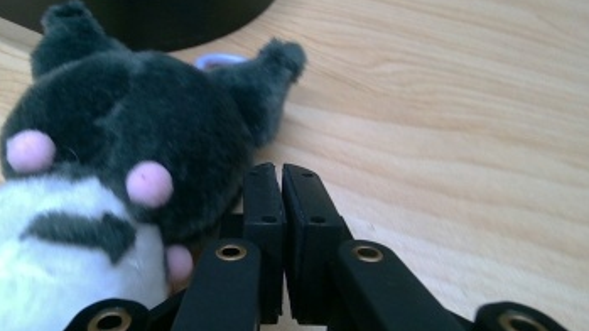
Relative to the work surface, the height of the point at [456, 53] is 0.000 metres.
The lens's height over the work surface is 0.114 metres.
